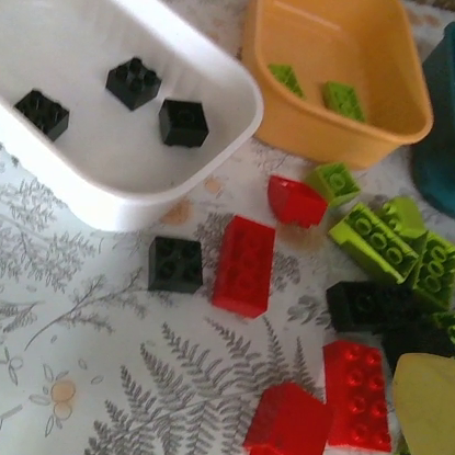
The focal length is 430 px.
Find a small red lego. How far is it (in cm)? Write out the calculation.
Location: (288, 432)
Edges: (253, 417), (324, 446)
Apparent size = sqrt((324 - 253)^2 + (446 - 417)^2) = 77 px
Physical size: about 4.1 cm
Depth = focal length * physical size / apparent size = 430 * 4.1 / 77 = 22.9 cm
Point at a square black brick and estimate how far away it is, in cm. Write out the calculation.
Location: (42, 111)
Edges: (26, 94), (64, 130)
Apparent size = sqrt((64 - 26)^2 + (130 - 94)^2) = 52 px
Physical size: about 3.5 cm
Depth = focal length * physical size / apparent size = 430 * 3.5 / 52 = 28.9 cm
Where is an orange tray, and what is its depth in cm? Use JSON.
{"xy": [322, 18], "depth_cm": 48.7}
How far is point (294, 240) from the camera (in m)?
0.34
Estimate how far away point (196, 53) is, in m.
0.33
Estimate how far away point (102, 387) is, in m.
0.24
